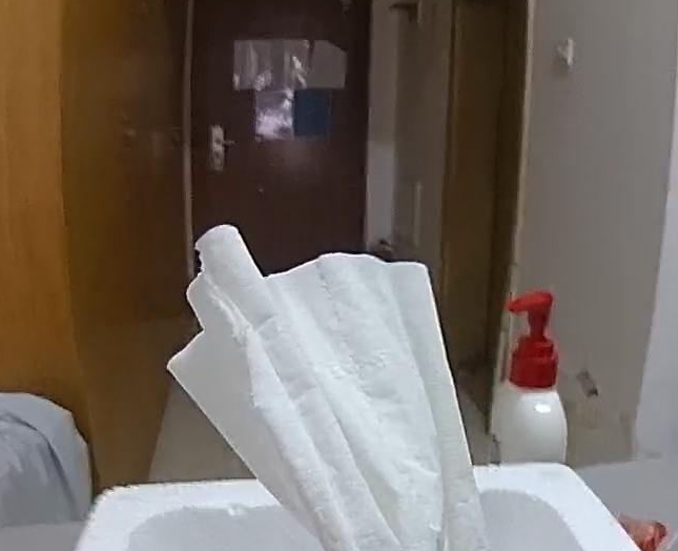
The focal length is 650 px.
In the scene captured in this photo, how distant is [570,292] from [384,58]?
2442 mm

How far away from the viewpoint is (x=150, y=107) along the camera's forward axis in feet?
7.873

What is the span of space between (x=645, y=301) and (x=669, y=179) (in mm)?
295

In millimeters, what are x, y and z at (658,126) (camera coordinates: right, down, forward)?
(701, -373, 1326)

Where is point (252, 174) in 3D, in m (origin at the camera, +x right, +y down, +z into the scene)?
(-0.508, -0.609, 3.781)

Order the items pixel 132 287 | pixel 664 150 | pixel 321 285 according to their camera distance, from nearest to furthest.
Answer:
pixel 321 285
pixel 664 150
pixel 132 287

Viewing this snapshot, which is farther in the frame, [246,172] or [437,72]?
[246,172]

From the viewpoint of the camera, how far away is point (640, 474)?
20.46 inches

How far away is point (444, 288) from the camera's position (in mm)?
2910

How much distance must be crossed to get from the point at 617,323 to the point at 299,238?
2.581m

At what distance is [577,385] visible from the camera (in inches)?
66.77

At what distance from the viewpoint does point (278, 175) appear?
12.484ft

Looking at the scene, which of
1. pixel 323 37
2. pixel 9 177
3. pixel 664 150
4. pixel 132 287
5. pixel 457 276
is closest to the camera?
pixel 9 177

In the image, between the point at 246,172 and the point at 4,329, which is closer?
the point at 4,329

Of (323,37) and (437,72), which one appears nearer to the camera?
(437,72)

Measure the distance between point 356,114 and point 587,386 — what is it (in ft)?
8.379

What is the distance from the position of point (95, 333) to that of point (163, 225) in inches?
52.15

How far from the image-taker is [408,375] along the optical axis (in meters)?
0.136

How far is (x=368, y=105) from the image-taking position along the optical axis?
3795mm

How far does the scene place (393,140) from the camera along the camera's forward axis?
3.852m

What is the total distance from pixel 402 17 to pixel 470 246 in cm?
160.6

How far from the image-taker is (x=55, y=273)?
1267mm

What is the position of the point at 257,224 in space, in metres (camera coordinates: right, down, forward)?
(-0.486, -0.312, 3.841)
